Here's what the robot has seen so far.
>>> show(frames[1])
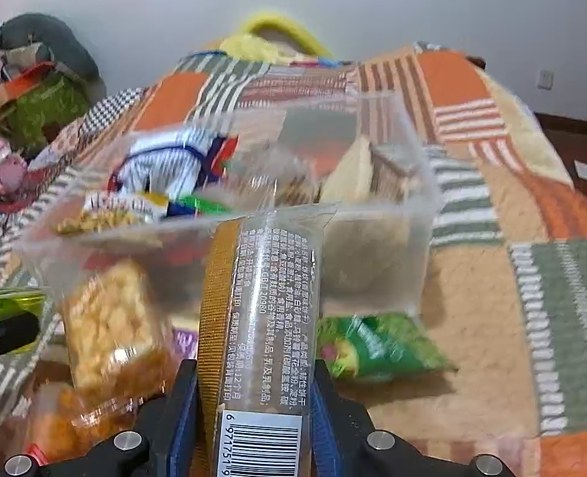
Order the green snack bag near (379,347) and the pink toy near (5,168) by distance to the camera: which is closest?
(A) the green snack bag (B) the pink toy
A
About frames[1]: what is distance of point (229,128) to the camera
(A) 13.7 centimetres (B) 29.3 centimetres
B
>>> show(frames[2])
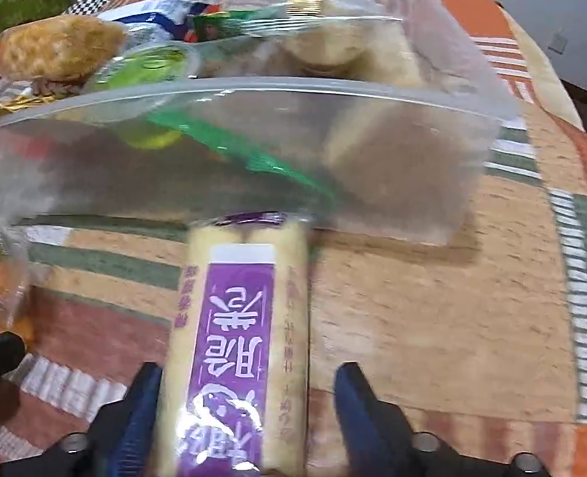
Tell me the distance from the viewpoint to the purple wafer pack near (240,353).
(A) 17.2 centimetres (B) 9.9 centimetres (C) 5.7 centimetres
B
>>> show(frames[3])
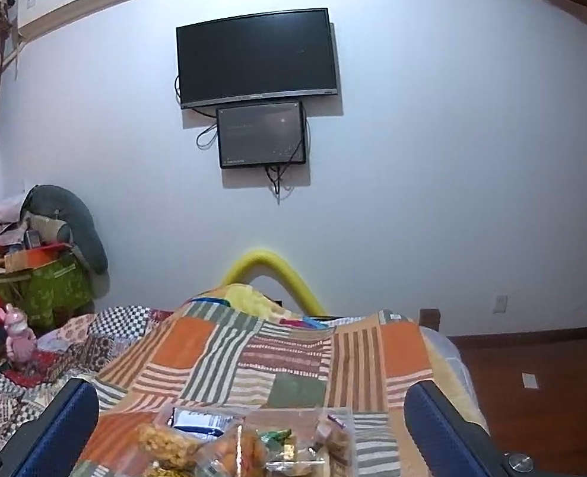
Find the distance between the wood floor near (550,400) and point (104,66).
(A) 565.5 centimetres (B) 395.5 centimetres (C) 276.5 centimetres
C
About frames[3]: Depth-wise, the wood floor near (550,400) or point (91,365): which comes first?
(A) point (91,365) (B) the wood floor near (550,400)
A
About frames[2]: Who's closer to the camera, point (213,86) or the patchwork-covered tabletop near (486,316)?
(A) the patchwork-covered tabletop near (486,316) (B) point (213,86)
B
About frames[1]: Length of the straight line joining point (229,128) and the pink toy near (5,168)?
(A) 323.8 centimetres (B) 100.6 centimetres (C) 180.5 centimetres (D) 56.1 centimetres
B
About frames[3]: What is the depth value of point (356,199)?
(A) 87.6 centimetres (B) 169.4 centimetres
B
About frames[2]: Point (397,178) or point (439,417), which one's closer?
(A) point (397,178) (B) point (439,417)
B
